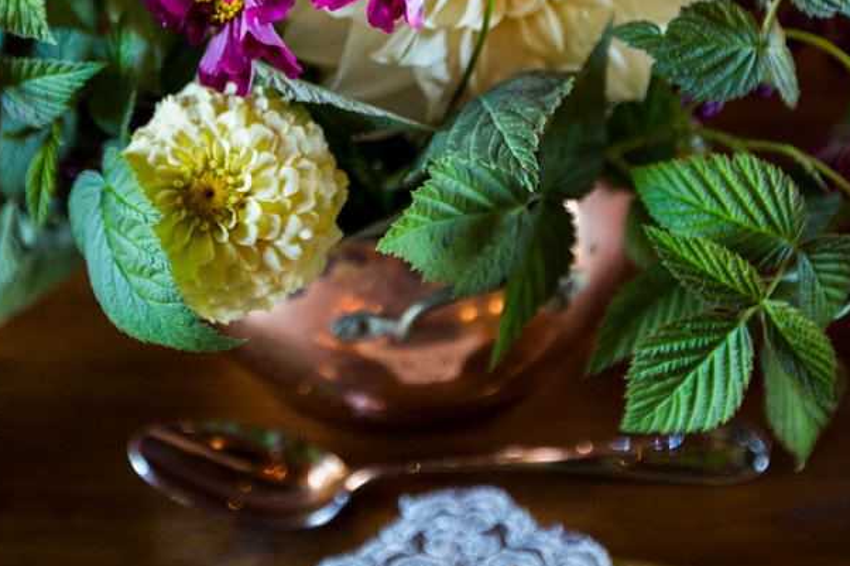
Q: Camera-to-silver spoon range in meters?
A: 0.715 m.
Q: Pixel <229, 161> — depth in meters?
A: 0.635 m.
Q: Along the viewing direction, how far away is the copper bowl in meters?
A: 0.696 m.
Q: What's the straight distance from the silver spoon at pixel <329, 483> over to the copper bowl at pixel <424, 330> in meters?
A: 0.055 m.
